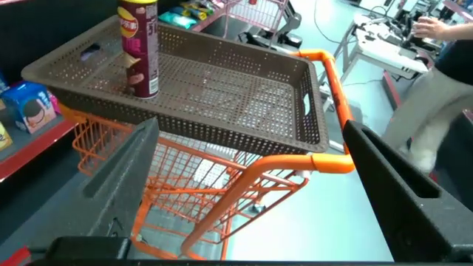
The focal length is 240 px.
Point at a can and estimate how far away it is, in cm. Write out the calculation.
Pixel: (140, 48)
Opposite edges: (123, 49), (158, 48)
Span in the image = √((158 - 123)² + (49 - 48)²) = 35 px
Real span ≈ 6.4 cm
Depth = focal length × real span / span in the image = 240 × 6.4 / 35 = 43.9 cm
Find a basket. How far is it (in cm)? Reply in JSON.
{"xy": [222, 81], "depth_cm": 62.1}
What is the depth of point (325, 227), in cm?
134.8
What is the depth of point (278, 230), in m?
1.27
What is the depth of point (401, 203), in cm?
8.0
